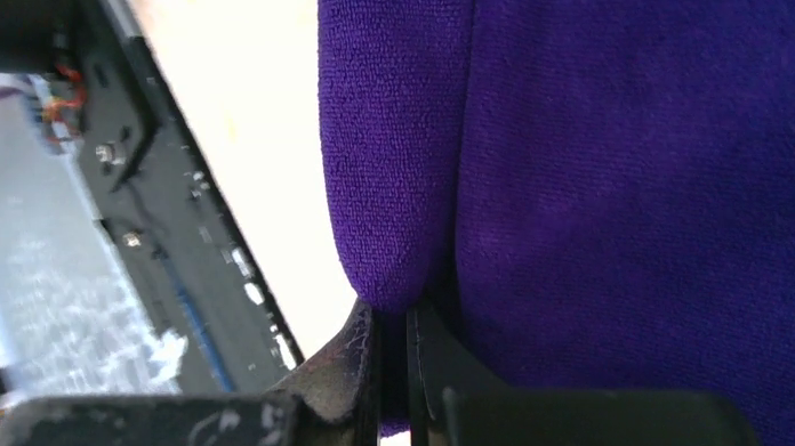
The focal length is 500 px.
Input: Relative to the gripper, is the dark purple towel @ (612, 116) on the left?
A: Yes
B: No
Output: B
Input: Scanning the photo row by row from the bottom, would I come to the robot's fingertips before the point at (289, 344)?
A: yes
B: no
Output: B
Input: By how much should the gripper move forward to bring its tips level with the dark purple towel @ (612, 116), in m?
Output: 0.009 m
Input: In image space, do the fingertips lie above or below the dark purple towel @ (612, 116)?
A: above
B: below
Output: B
